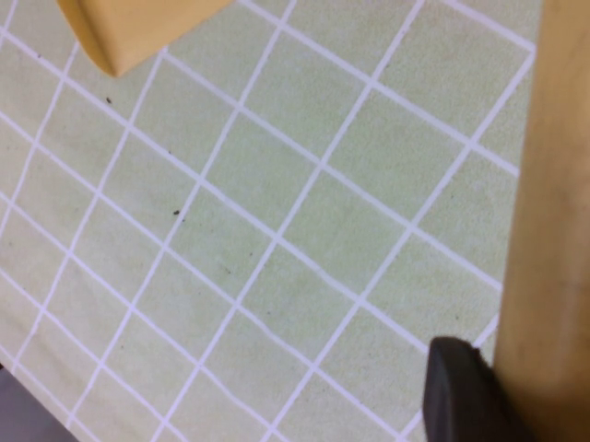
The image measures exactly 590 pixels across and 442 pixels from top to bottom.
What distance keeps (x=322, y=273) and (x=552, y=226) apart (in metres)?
0.173

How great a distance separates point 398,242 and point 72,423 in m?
0.222

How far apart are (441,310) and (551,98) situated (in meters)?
0.161

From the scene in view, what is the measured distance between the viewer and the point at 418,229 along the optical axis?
0.231m

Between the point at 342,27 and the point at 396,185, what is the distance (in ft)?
0.226

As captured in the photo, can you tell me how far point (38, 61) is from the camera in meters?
0.298

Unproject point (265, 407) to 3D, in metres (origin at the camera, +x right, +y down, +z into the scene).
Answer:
(-0.014, 0.085, 0.274)

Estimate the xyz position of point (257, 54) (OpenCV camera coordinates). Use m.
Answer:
(-0.016, -0.079, 0.248)

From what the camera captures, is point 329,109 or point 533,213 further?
point 329,109

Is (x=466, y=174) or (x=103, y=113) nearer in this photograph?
(x=466, y=174)

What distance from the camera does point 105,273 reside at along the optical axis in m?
0.300

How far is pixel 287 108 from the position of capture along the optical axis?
24.6 centimetres

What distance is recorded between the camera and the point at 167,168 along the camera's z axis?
10.84 inches

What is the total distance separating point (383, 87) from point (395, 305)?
9.2cm

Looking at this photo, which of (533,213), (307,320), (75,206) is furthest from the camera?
(75,206)

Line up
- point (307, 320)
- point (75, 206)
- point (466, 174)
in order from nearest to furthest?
point (466, 174) < point (307, 320) < point (75, 206)

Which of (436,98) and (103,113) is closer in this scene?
(436,98)

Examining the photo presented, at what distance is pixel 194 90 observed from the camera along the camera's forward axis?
0.263m

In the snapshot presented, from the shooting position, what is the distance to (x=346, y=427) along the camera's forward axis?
0.848ft

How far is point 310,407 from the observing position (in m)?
0.264

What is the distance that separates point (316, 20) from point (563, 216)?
0.181 meters

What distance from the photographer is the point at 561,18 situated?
8.2cm

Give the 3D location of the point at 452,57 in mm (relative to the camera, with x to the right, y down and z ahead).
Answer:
(61, -68, 217)
